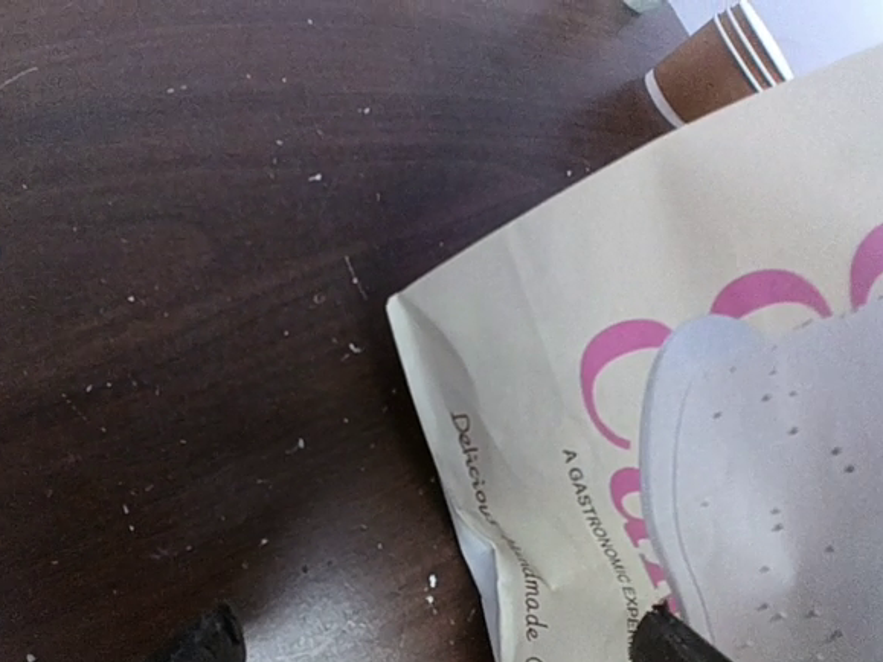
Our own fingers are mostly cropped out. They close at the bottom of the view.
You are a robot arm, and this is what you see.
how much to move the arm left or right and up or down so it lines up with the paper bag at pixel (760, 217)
6.6 centimeters right; 8.0 centimeters up
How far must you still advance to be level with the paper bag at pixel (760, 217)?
3.3 centimeters
